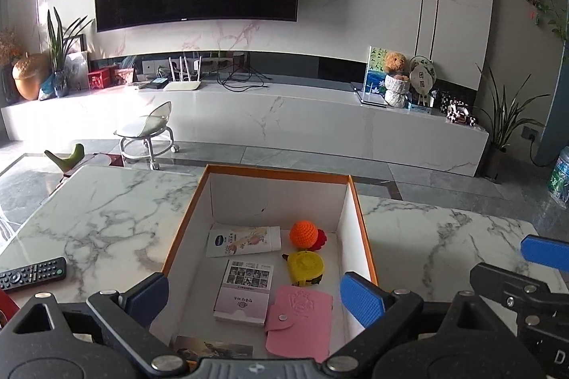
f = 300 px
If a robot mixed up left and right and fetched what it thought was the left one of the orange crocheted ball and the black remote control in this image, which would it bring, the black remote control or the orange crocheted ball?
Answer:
the orange crocheted ball
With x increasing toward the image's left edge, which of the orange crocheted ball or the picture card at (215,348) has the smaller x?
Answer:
the orange crocheted ball
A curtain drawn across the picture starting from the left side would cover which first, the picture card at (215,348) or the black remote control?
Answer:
the black remote control
